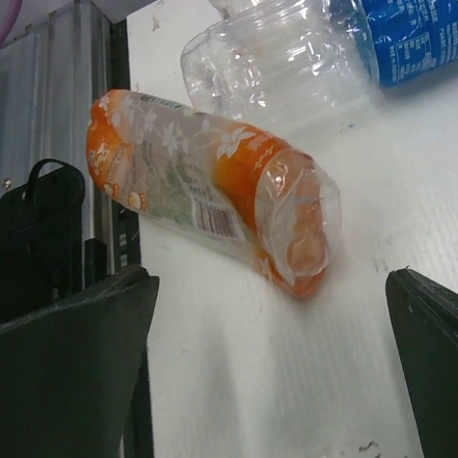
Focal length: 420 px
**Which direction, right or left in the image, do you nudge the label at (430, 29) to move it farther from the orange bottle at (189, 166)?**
right

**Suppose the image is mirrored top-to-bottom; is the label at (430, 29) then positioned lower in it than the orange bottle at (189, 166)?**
yes

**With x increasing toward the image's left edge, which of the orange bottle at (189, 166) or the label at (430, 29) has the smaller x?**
the label

